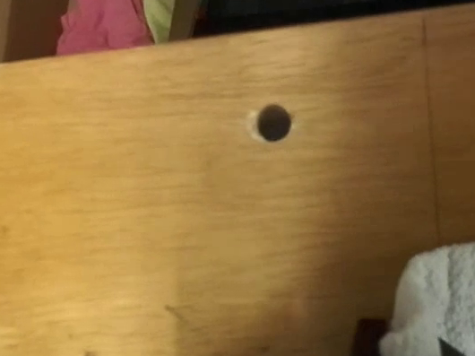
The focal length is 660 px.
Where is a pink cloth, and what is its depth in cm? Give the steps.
Location: (104, 24)
Opposite edges: (61, 19), (142, 5)
Apparent size = sqrt((142 - 61)**2 + (19 - 5)**2) = 82 px
Physical size ~ 13.6 cm
Distance from the camera = focal length * physical size / apparent size = 660 * 13.6 / 82 = 109.5 cm
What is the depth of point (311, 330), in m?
0.18
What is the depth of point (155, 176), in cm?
18.2
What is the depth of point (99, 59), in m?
0.18
